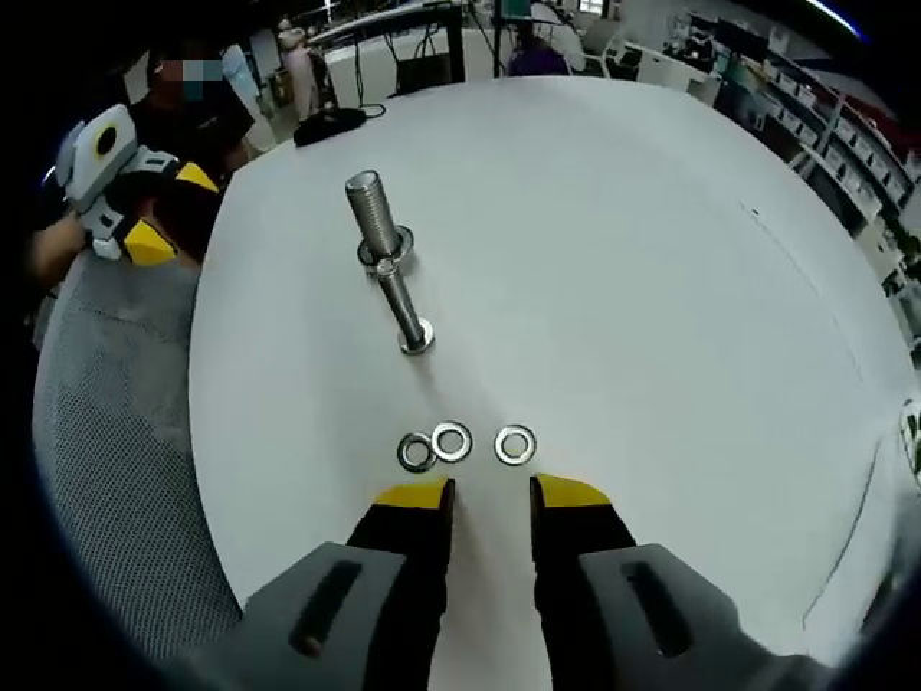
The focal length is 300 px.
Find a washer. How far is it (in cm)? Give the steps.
Pixel: (513, 431)
Edges: (494, 445), (536, 445)
Span in pixels = 536 − 494 = 42 px
True span ≈ 2.0 cm
Depth = focal length × true span / span in pixels = 300 × 2.0 / 42 = 14.3 cm
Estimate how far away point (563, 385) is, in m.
0.149
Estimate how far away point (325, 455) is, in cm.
13.5
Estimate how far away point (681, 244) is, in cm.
19.6
